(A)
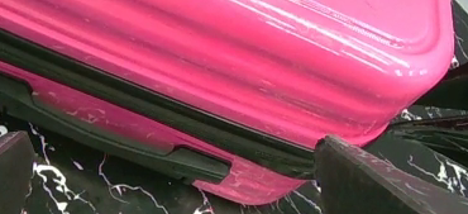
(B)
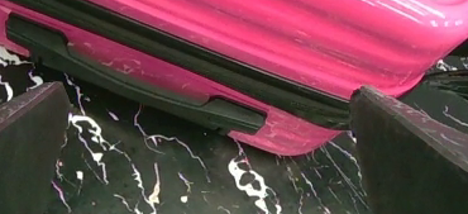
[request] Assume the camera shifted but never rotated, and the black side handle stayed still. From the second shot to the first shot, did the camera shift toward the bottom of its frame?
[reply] No
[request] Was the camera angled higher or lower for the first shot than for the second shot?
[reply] Higher
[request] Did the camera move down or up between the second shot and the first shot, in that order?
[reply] Up
